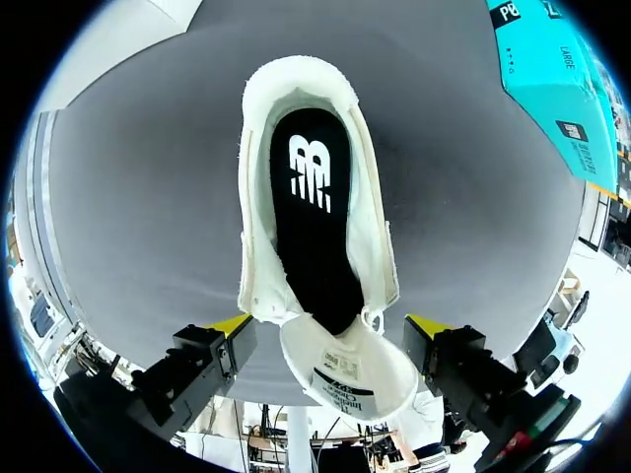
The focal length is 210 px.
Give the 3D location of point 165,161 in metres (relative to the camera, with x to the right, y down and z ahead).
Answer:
(-0.174, -0.086, 0.154)

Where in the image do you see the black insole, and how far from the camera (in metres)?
[315,218], 0.160 metres

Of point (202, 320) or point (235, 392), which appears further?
point (235, 392)

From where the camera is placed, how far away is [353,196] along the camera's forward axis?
0.149 meters

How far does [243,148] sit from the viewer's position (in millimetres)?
94

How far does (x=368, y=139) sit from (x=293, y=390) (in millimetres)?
433

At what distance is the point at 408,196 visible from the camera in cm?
20.0

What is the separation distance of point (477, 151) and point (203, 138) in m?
0.299

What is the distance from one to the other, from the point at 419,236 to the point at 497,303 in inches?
11.22

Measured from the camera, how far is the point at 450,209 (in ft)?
0.692

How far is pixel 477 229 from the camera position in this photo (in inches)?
8.95

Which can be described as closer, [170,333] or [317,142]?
[317,142]

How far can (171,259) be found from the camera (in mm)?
199

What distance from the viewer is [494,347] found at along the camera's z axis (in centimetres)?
40.3

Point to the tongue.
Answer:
(345, 370)

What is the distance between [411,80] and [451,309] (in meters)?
0.325

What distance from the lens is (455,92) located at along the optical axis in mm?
153

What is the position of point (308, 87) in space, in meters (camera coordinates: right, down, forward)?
(-0.010, -0.069, 0.073)

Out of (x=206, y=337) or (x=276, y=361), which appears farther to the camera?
(x=276, y=361)
